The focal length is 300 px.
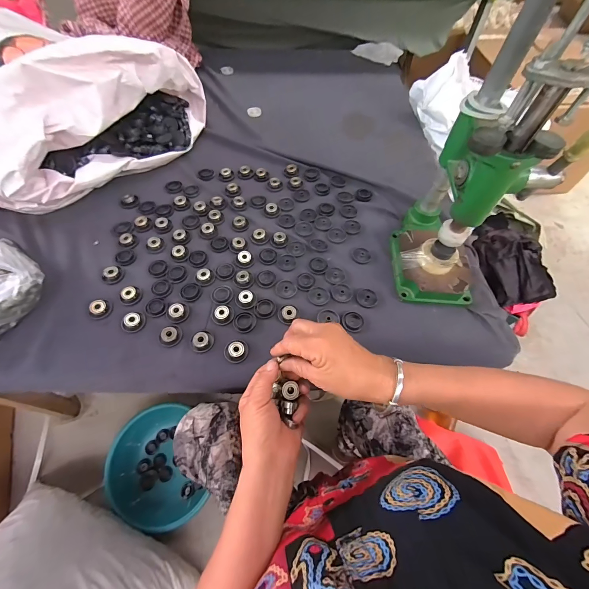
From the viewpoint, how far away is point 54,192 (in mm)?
498

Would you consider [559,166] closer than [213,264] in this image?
Yes

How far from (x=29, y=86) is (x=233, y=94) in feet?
1.497

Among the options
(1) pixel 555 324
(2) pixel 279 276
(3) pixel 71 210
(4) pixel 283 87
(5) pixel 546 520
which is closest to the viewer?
(5) pixel 546 520

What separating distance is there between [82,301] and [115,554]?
464 mm

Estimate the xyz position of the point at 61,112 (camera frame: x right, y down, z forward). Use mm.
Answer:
(-370, -288, 473)

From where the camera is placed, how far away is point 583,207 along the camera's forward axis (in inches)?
50.92

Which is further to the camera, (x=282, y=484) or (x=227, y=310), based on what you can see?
(x=227, y=310)

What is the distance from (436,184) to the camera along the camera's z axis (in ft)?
1.552

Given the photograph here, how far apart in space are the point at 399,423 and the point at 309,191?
458mm

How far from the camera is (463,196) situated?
0.380 m

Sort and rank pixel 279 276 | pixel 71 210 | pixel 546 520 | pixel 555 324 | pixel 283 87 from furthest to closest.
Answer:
pixel 555 324 > pixel 283 87 > pixel 71 210 > pixel 279 276 > pixel 546 520

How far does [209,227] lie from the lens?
53.8 cm

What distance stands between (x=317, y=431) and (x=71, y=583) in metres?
0.541

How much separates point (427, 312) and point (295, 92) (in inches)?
26.87

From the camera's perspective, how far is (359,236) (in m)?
0.552

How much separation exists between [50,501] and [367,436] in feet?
2.140

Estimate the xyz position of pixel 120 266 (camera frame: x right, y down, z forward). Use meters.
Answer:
(-0.292, -0.047, 0.500)

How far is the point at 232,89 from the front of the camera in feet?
2.589

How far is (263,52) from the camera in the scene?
0.900 m

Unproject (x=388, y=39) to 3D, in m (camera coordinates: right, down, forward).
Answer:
(0.289, -0.780, 0.912)

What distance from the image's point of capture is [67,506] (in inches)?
23.65

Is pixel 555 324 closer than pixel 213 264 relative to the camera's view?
No
